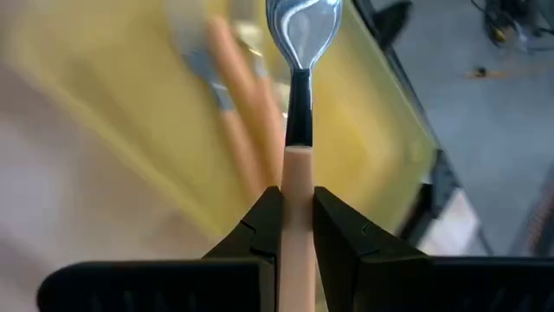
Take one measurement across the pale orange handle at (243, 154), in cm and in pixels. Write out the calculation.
Actual size ≈ 1.8 cm
Endpoints: (233, 158), (254, 150)
Size in the image = √((254 − 233)² + (158 − 150)²) = 22 px
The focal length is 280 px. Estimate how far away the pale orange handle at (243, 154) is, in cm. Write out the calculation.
Distance = focal length × actual size / size in the image = 280 × 1.8 / 22 = 22.9 cm
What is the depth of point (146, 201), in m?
0.205
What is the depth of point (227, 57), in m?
0.222
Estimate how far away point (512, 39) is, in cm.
223.2
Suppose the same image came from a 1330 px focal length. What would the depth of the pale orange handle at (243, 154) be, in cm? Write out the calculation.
Distance = focal length × actual size / size in the image = 1330 × 1.8 / 22 = 108.8 cm
